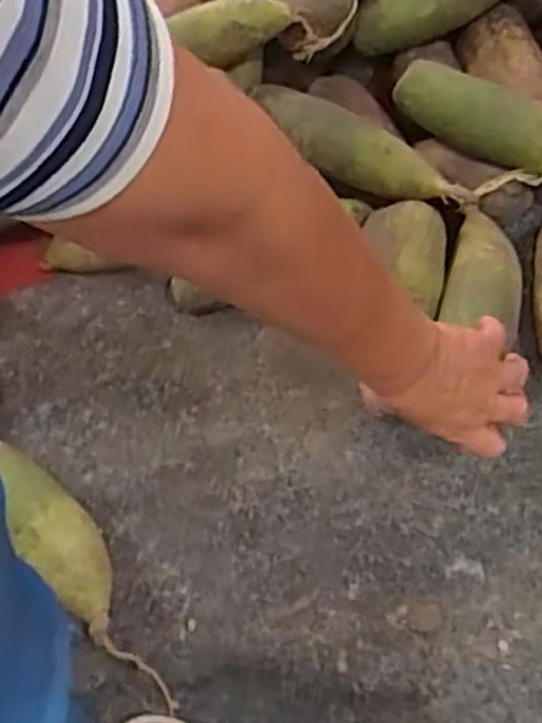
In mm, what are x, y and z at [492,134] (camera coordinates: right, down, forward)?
(183, -187, 668)

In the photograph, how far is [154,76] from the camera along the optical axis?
0.791 ft

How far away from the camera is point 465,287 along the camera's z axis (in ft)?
2.04

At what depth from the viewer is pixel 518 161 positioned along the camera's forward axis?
2.207 ft

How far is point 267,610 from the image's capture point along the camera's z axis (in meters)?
0.60

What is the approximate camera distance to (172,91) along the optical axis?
0.25 meters

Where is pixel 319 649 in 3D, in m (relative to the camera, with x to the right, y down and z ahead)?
(0.034, 0.200, 0.577)

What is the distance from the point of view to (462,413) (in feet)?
1.73

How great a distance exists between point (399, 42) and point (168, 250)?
0.52 metres

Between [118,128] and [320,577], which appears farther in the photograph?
[320,577]

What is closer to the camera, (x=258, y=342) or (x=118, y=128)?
(x=118, y=128)

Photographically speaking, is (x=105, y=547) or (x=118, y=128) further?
(x=105, y=547)

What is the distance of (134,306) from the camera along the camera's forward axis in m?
0.73

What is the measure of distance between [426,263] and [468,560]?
226mm

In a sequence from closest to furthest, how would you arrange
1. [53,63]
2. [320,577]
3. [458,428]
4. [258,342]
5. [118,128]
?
[53,63] < [118,128] < [458,428] < [320,577] < [258,342]

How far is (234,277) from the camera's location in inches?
12.96

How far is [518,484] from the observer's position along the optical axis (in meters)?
0.61

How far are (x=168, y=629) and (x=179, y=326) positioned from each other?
249 millimetres

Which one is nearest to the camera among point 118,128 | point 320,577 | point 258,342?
point 118,128

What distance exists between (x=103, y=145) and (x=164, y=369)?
1.545ft

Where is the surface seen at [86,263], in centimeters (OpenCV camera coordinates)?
(-15.7, -8.4, 72.0)

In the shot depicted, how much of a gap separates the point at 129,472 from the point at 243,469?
89 mm

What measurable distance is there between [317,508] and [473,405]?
163 mm
